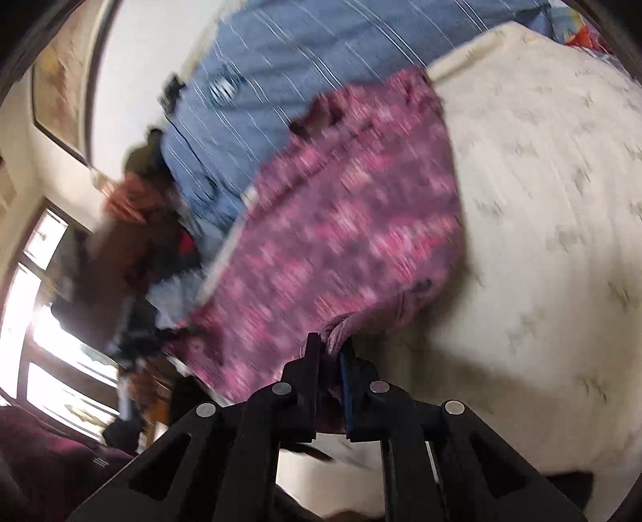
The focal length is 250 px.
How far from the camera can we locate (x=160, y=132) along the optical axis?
0.806 m

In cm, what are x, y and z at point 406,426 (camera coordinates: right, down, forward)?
(2.4, 4.5, 6.1)

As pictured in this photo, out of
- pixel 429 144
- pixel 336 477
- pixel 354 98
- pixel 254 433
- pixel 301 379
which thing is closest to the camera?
pixel 254 433

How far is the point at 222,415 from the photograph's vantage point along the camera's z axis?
70 mm

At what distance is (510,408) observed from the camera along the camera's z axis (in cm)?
6.9

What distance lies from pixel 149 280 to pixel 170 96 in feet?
2.267

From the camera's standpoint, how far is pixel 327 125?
406mm

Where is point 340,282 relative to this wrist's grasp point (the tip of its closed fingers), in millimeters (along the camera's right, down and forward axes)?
(11, -30, 67)

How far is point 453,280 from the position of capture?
0.408ft

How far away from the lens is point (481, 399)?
0.270ft

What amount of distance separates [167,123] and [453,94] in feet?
2.893

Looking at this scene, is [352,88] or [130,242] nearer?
[352,88]

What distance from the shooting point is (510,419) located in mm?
66

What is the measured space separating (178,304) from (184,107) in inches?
24.28

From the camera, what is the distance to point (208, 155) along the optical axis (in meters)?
0.631

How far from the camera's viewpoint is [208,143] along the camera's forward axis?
0.605 meters

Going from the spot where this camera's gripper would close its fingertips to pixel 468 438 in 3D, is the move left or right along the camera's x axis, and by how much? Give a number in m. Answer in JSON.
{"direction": "right", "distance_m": 0.041}

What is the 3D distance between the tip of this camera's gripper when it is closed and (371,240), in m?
0.091

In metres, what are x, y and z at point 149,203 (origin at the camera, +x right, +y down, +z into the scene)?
(-0.715, -0.284, 0.790)

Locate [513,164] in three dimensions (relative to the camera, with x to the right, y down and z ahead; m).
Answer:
(0.113, -0.066, 0.106)

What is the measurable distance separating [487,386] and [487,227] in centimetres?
8.2

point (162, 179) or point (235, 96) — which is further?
point (162, 179)

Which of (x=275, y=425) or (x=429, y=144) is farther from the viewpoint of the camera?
(x=429, y=144)

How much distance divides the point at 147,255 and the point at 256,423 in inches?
38.43

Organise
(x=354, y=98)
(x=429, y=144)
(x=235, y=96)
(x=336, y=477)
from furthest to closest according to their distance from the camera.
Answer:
1. (x=235, y=96)
2. (x=354, y=98)
3. (x=429, y=144)
4. (x=336, y=477)

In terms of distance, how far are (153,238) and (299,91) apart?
2.526 feet

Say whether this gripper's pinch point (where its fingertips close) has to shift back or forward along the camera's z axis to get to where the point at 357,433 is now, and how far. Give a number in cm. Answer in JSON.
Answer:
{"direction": "back", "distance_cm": 6.4}
